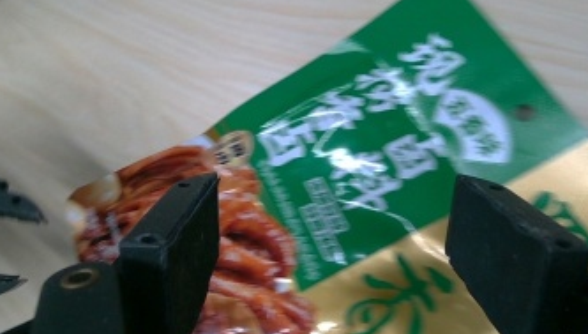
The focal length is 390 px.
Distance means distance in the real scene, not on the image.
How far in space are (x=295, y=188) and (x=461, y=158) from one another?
73mm

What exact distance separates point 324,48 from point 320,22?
0.76 inches

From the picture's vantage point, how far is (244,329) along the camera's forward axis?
15.6 cm

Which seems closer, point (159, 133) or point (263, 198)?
point (263, 198)

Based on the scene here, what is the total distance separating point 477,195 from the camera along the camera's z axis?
8.8 cm

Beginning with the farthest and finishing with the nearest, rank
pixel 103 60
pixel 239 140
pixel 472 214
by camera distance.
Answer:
pixel 103 60, pixel 239 140, pixel 472 214

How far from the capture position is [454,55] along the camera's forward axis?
176 mm

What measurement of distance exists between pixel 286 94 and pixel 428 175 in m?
0.081

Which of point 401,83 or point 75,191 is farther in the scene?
point 75,191

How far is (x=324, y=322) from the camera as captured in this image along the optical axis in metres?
0.152

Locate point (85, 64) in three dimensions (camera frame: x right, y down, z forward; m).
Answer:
(-0.137, -0.068, 0.254)

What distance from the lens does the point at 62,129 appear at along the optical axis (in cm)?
23.7

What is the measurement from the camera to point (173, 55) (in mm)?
237

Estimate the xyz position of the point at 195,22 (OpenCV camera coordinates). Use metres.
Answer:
(-0.062, -0.092, 0.243)

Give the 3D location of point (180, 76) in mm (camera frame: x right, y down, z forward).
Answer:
(-67, -54, 229)

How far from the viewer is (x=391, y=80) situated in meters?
0.183

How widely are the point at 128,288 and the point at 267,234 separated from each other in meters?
0.106

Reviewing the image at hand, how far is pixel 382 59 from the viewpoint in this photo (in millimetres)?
188

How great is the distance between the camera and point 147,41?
24.7 cm

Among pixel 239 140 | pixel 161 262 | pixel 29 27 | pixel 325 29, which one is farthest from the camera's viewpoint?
pixel 29 27

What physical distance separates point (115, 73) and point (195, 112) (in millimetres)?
70

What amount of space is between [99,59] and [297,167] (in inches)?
6.49

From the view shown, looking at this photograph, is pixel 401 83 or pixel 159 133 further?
pixel 159 133
